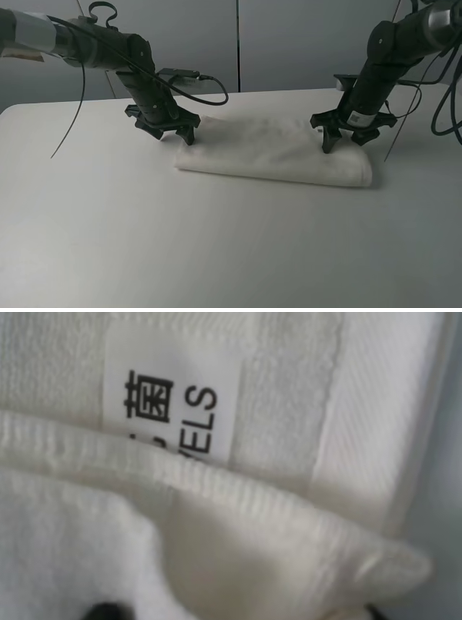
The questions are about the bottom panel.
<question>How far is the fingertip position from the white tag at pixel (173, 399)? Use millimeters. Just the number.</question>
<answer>55</answer>
